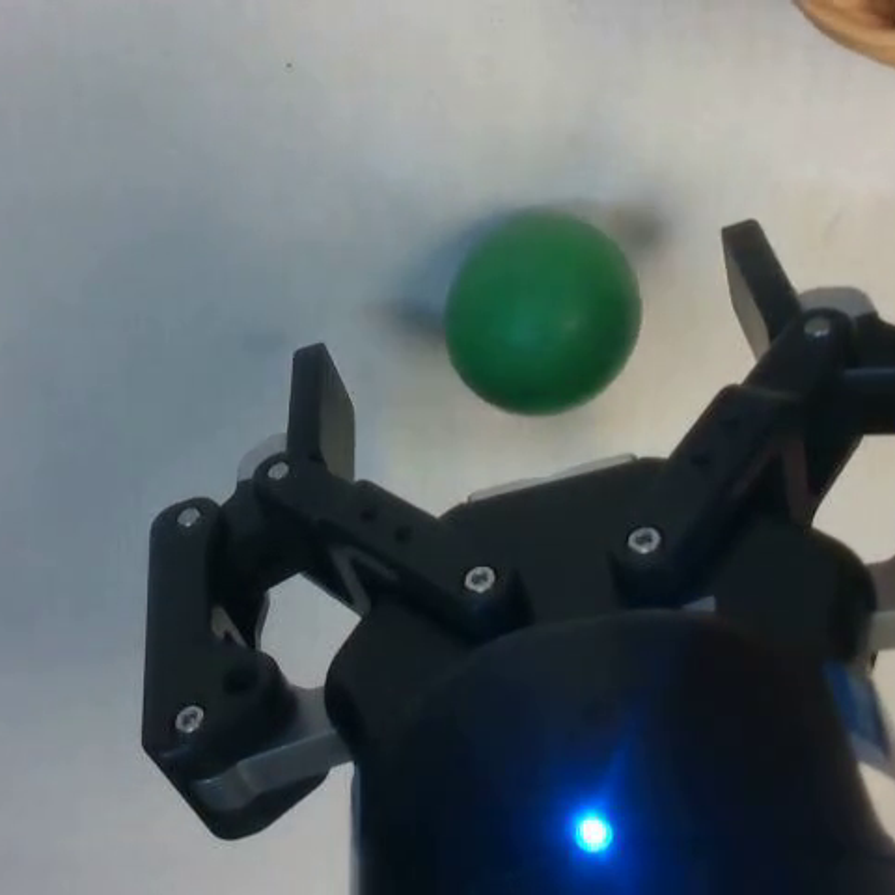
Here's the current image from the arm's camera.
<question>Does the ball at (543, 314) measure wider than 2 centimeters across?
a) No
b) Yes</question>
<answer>b)</answer>
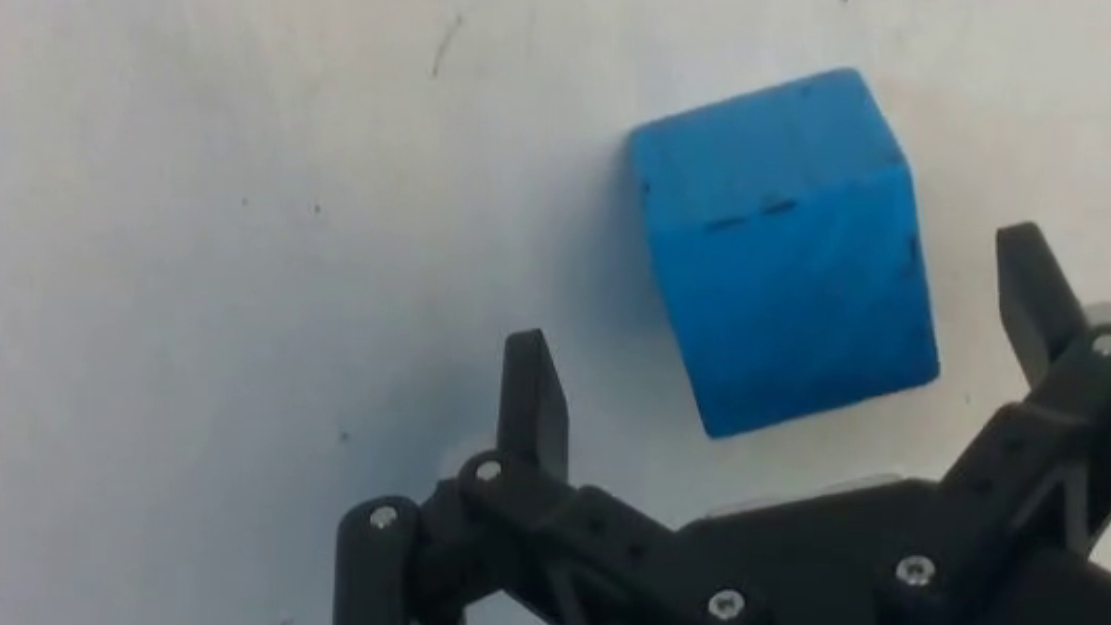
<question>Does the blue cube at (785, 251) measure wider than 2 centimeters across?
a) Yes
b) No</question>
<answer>a)</answer>
